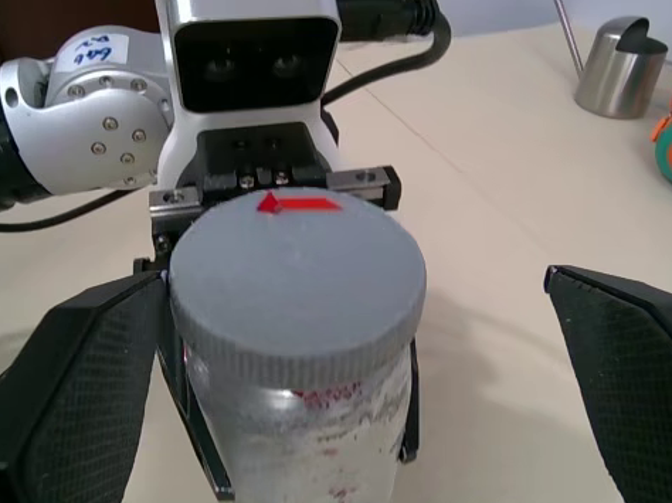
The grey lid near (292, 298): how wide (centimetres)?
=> 4.3
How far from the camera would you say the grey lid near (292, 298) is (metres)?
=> 0.092
